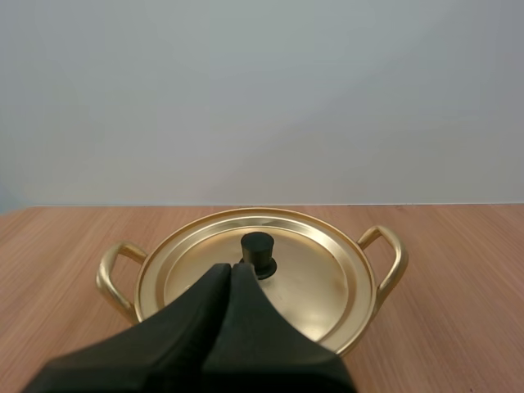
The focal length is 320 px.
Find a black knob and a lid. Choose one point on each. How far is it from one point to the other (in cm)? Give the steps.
Black knob: pixel (257, 243), depth ≈ 21.6 cm
Lid: pixel (315, 277), depth ≈ 22.7 cm
Offset across the image ≈ 4.9 cm
Depth offset = 22.7 - 21.6 = 1.1 cm
Total distance = √(offset across the image² + depth offset²) = √(4.9² + 1.1²) = 5.0 cm
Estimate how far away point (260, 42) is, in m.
0.343
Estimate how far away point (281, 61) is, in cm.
35.4
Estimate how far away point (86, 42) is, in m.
0.342
